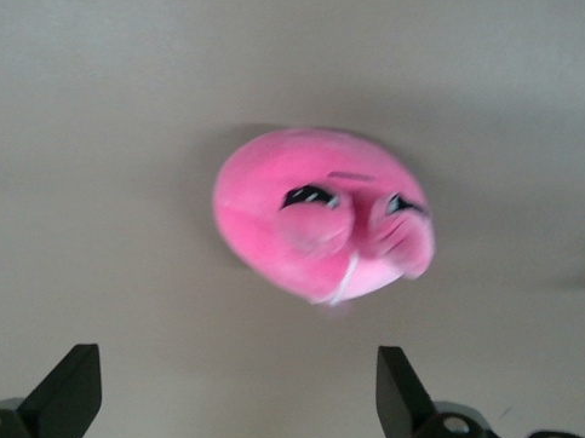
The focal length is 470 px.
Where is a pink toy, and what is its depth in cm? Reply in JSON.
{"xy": [316, 206], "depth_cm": 30.6}
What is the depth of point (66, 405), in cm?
12.6
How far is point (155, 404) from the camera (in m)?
0.56
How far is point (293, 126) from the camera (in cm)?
47.6
